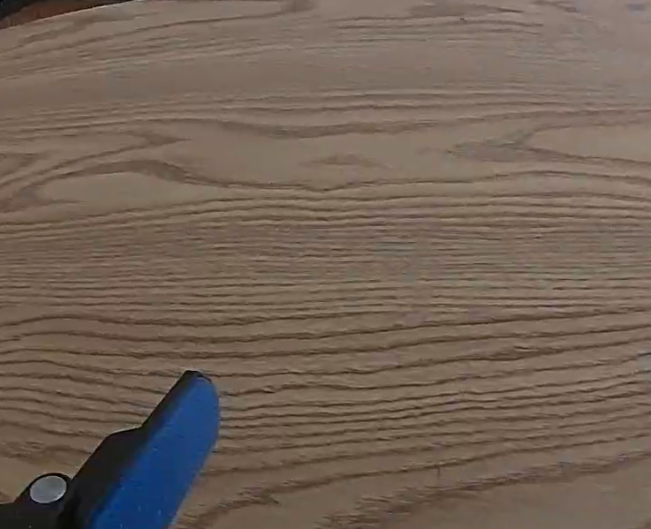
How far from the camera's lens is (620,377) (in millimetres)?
165

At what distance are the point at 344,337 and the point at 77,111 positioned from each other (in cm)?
22.0

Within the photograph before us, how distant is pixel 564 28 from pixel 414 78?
12.4 cm

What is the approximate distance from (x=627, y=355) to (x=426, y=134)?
0.455 ft

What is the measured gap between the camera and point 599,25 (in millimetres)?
313

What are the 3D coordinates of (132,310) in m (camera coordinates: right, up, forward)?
(-0.076, -0.019, 0.204)

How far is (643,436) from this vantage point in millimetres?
150

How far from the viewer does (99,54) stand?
334 millimetres

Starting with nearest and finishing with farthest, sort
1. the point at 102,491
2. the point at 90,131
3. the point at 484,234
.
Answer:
the point at 102,491 → the point at 484,234 → the point at 90,131

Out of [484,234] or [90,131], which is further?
[90,131]

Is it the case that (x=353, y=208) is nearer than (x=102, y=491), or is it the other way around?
(x=102, y=491)

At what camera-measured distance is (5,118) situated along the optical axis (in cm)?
30.1

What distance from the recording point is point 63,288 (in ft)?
0.698

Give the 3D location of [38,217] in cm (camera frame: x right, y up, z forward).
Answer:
(-14.3, 2.0, 24.0)

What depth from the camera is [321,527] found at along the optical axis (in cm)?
14.9

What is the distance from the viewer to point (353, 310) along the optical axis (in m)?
0.195

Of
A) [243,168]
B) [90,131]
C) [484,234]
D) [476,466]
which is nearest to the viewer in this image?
[476,466]

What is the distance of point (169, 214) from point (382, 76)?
0.138 meters

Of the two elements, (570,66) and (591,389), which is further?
(570,66)

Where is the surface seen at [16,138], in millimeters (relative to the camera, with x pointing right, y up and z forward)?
(-192, 70, 286)

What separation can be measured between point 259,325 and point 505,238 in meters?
0.102

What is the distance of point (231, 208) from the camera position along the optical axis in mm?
231

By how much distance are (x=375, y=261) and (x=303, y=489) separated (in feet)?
0.298
